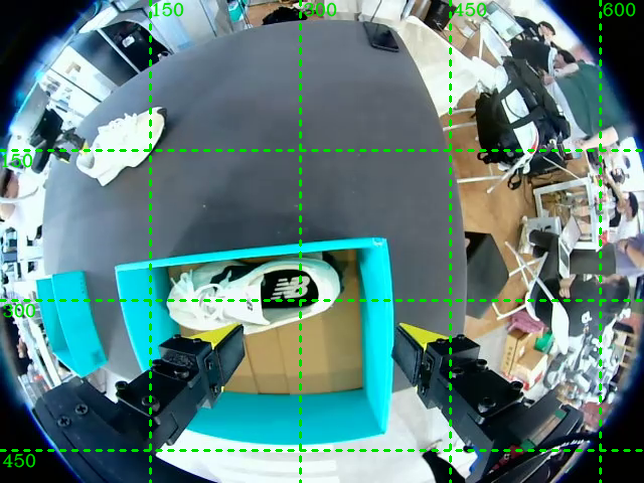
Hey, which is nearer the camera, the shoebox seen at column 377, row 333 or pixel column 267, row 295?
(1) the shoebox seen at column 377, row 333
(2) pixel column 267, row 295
1
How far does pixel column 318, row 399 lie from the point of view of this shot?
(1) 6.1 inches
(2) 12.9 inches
2
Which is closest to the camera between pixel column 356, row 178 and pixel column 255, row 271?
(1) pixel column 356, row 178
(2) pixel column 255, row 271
2
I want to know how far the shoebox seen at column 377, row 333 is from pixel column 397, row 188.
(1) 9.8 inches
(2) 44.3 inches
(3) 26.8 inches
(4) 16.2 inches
1
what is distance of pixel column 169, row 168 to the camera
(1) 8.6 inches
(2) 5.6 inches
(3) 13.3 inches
3
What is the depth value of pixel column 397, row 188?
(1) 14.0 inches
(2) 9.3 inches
1
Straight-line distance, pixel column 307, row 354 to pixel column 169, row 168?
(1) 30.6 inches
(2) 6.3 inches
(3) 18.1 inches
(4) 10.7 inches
3
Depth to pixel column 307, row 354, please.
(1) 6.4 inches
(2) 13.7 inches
2
